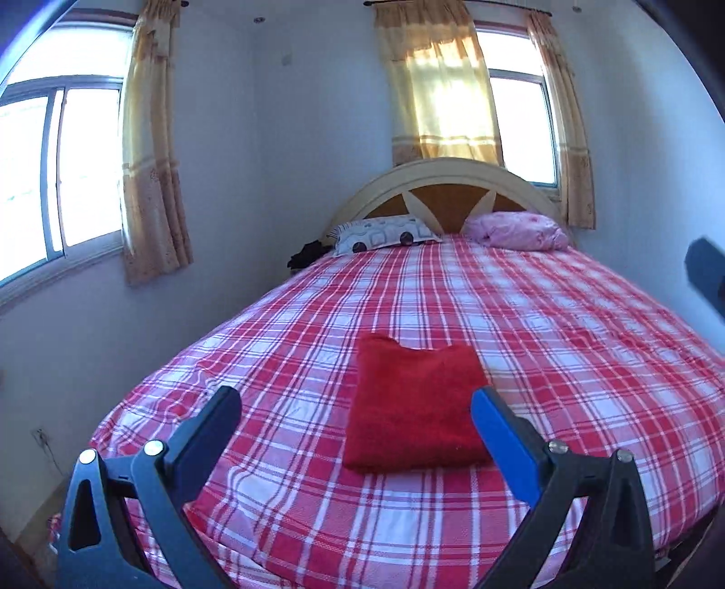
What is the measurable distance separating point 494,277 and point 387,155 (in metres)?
1.341

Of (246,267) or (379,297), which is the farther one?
(246,267)

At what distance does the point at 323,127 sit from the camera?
5.850 feet

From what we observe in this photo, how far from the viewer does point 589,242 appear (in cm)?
149.6

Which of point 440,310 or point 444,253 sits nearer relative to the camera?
point 440,310

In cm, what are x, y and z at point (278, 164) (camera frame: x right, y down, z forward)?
(-61.1, -116.9, 196.8)

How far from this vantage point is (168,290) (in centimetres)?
125.5

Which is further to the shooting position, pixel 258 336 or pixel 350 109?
pixel 350 109

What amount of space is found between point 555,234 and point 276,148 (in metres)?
2.105

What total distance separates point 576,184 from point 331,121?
1.866 metres

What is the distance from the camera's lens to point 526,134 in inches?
56.87

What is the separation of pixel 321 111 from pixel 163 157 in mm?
1270

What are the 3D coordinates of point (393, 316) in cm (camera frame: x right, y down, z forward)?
(9.8, 1.9, 69.0)

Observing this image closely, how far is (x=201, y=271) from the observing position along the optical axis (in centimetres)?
147.9

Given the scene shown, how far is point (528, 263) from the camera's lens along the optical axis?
1043mm

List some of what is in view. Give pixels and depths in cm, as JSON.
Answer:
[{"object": "patterned pillow", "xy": [385, 234], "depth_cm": 149.7}]

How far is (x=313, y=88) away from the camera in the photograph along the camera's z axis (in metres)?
1.662

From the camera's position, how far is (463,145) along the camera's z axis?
158.6 centimetres
